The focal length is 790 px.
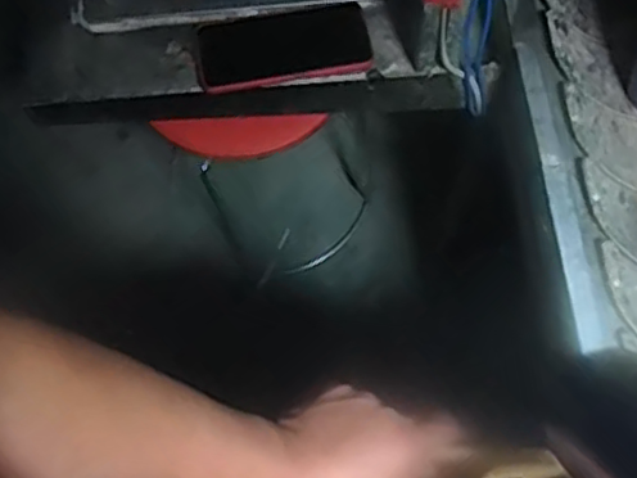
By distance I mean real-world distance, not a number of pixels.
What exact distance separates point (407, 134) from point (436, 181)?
94 millimetres

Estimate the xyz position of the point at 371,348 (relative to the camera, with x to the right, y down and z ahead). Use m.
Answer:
(0.091, 0.185, 1.368)

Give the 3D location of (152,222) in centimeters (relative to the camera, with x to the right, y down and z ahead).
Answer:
(-30.4, -3.0, 145.5)

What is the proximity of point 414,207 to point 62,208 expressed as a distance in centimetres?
64.6

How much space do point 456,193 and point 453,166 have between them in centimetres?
4.5

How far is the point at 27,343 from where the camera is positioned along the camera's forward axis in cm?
35.8

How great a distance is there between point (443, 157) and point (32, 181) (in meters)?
0.739

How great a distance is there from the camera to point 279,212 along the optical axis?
145.3 centimetres

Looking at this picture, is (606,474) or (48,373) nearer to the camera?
(48,373)

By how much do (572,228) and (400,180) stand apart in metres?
0.695

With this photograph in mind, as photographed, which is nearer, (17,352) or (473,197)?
(17,352)

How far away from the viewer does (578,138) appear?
0.708 m

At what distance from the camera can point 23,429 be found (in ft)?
1.204

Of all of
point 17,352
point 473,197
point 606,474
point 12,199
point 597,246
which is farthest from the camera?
point 12,199

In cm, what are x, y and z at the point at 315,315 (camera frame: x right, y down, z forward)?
(-0.6, 13.2, 140.0)

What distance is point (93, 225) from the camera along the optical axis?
1464mm

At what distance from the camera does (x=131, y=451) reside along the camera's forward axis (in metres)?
0.413

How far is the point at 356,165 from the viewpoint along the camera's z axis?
4.524 ft

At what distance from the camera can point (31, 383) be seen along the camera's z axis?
0.361 m

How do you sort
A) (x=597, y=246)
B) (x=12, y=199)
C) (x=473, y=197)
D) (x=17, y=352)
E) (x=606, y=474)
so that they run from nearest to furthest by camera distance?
(x=17, y=352)
(x=606, y=474)
(x=597, y=246)
(x=473, y=197)
(x=12, y=199)

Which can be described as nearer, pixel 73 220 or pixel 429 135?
pixel 429 135

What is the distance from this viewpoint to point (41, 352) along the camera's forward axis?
14.30 inches

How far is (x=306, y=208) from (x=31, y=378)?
3.685ft
